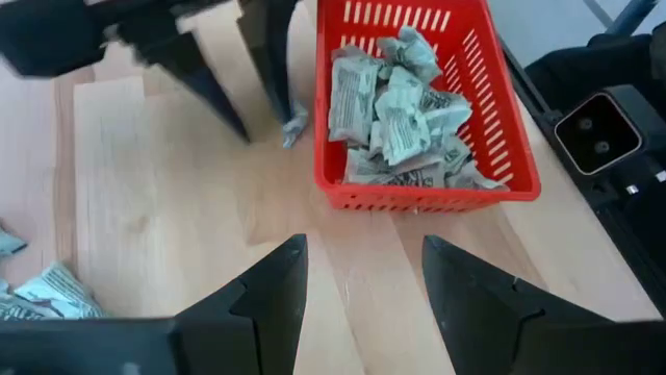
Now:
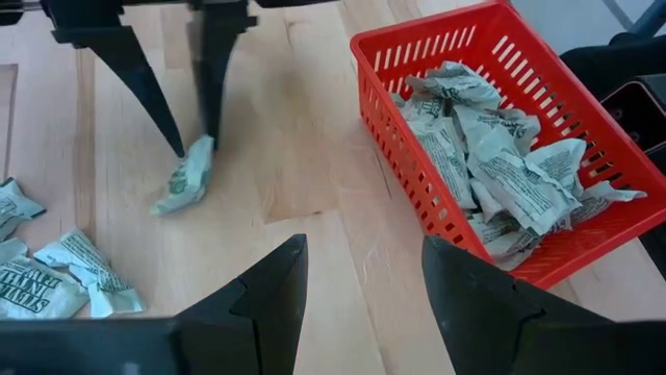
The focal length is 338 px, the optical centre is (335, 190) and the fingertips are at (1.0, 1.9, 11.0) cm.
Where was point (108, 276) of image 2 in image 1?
[90, 309]
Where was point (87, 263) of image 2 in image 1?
[69, 297]
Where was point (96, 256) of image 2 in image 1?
[78, 290]
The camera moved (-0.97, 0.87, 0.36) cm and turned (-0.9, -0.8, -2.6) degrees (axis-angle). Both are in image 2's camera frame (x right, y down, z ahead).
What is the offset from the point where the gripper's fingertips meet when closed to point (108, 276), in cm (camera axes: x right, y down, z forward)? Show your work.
Match in image 1: (90, 309)
Lens distortion: small
Corrected for the turn = (90, 309) rotated by (0.9, 0.8, 2.6) degrees = (93, 291)
Disparity in x = 93 - 108 = -15 px
Pixels from centre = 93 - 335 = -242 px
Depth = (focal length × move right - pixels from centre × move ahead) / disparity = (338 × (-0.97) - (-242) × 0.36) / (-15) = (-327.86 - (-87.12)) / (-15) = -240.74 / (-15) = 16.0 cm
Right of the camera ≈ -10.9 cm
Down from the camera ≈ 4.1 cm
Offset = (right, down, depth) - fingertips = (-10.9, 4.1, 16.0) - (1.0, 1.9, 11.0) = (-11.9, 2.2, 5.0) cm
Would closing now pinch that exact spot? no
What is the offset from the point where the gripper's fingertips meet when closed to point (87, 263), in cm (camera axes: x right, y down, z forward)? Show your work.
Match in image 1: (69, 297)
Lens distortion: small, but the point shifts too little to triangulate reliably
Depth by eye ≈ 16.1 cm
Right of the camera ≈ -12.0 cm
Down from the camera ≈ 3.5 cm
Offset = (right, down, depth) - fingertips = (-12.0, 3.5, 16.1) - (1.0, 1.9, 11.0) = (-13.0, 1.6, 5.1) cm
Would closing now pinch that exact spot? no
